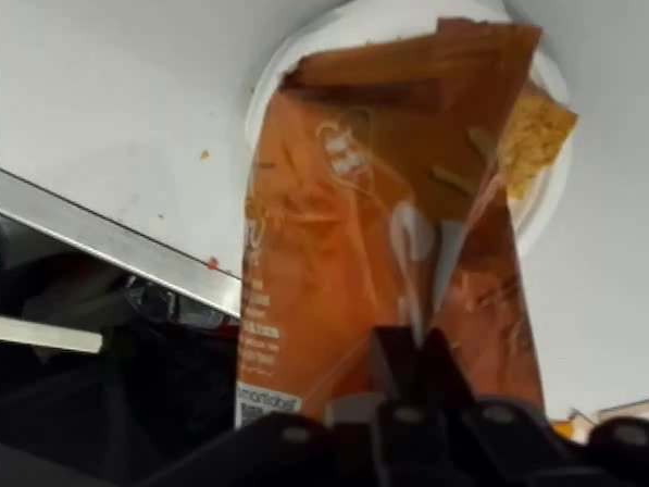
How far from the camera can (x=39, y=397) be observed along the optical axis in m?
0.38

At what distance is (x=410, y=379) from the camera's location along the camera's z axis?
0.14 metres

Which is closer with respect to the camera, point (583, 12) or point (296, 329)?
point (296, 329)

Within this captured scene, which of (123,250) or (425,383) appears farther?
(123,250)

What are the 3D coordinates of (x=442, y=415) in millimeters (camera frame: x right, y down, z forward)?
(20, 29, 133)

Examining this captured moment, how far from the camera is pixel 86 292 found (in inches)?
14.36

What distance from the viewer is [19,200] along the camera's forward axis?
1.134 feet

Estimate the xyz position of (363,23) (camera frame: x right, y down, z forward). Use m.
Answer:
(0.016, -0.093, 0.348)

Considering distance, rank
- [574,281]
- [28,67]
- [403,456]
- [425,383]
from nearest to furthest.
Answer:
[403,456] < [425,383] < [28,67] < [574,281]

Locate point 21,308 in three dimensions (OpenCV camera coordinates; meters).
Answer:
(-0.142, 0.030, 0.362)

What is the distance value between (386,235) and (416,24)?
21.6 centimetres

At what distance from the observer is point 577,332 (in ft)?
1.38

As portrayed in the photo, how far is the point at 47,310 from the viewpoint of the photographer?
364mm

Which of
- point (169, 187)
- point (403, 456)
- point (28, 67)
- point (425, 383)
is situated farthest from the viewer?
point (169, 187)

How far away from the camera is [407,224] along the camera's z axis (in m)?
0.16

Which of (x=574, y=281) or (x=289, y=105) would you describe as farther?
(x=574, y=281)

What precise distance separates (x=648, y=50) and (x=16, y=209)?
0.30 m

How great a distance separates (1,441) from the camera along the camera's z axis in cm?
37.7

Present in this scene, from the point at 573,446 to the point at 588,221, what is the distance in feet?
0.96

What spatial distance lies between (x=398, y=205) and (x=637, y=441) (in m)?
0.06

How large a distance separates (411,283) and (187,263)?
226 millimetres

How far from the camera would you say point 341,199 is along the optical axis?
168 millimetres

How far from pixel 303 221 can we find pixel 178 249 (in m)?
0.21
